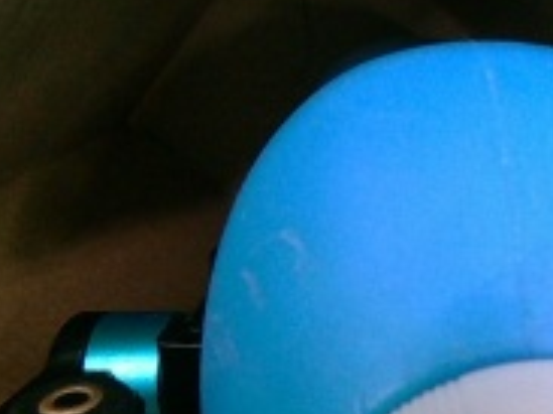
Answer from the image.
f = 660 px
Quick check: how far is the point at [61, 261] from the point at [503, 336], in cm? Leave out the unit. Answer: 8.6
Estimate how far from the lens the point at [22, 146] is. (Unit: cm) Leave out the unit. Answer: 12.5
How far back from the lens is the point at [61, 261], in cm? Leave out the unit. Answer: 12.6
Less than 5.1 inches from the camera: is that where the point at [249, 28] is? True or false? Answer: False
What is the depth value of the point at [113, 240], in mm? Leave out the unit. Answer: 148
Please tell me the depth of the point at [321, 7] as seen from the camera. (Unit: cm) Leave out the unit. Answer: 21.5
